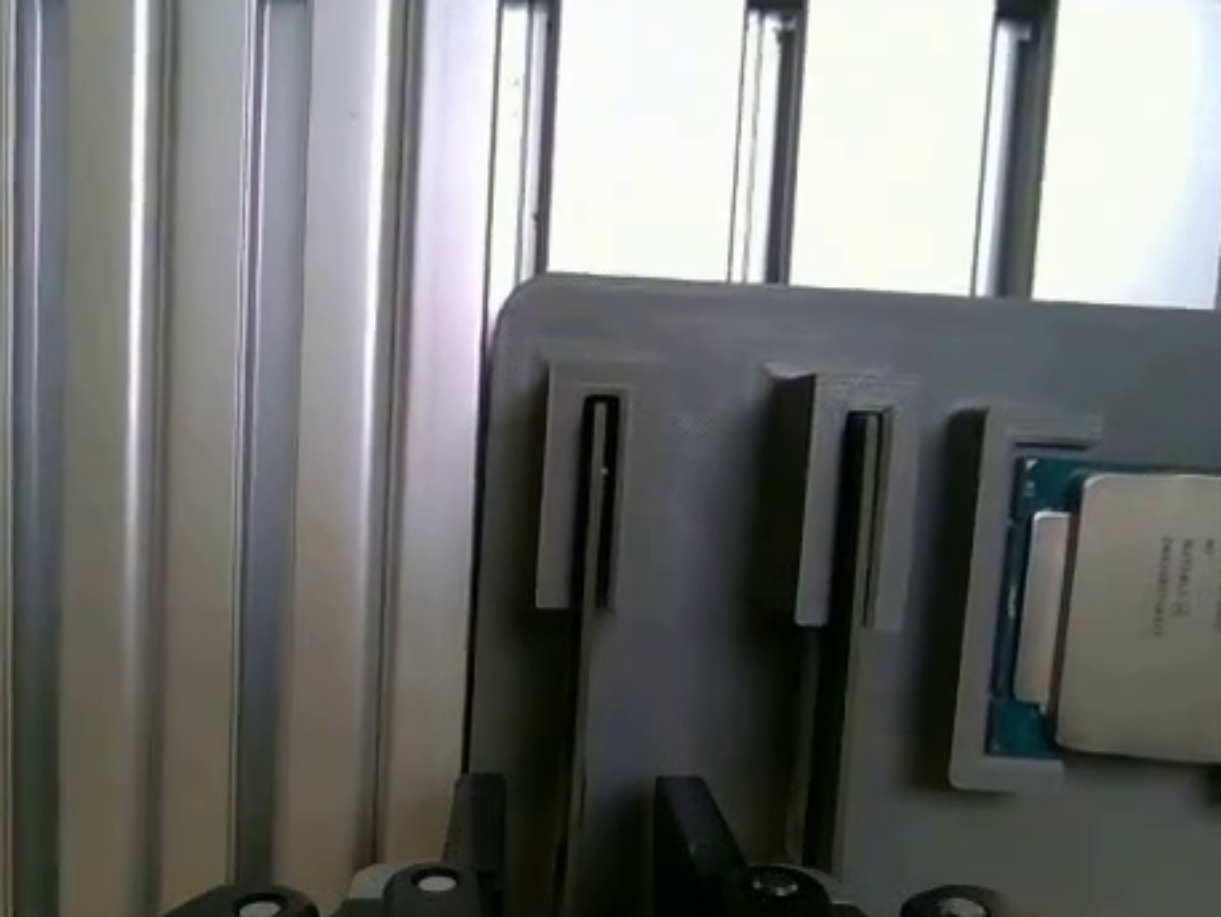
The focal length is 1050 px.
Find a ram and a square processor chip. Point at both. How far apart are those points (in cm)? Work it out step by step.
Ram: at (598, 521), depth ≈ 14.6 cm
Square processor chip: at (1198, 617), depth ≈ 15.2 cm
Difference in the image plane ≈ 9.0 cm
Depth difference = 15.2 − 14.6 = 0.6 cm
Distance = √(difference in the image plane² + depth difference²) = √(9.0² + 0.6²) = 9.0 cm
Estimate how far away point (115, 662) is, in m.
0.18
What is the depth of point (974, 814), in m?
0.17
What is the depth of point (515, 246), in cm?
17.4
